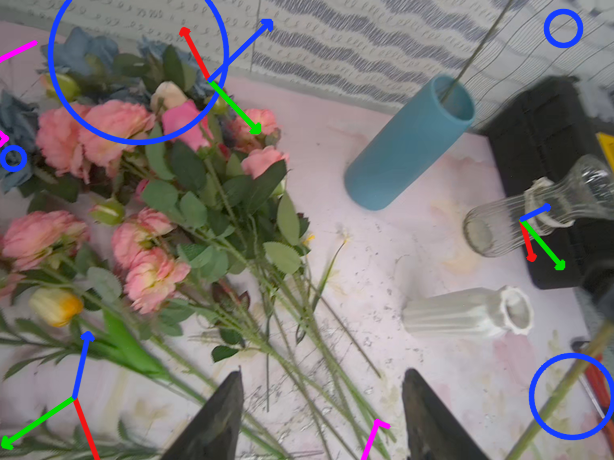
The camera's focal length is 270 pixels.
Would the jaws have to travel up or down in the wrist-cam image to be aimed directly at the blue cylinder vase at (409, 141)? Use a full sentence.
In my own camera frame, to point at the blue cylinder vase at (409, 141) I have to go up.
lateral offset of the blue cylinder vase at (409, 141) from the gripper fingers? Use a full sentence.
Relative to the jaws, the side-to-side position of the blue cylinder vase at (409, 141) is 11.3 cm right.
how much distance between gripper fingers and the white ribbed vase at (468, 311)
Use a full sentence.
The white ribbed vase at (468, 311) is located 30.0 cm from the end effector's fingertips.
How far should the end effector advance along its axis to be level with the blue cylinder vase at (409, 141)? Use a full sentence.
Along where the gripper points, the separation between its tips and the blue cylinder vase at (409, 141) is 30.0 cm.
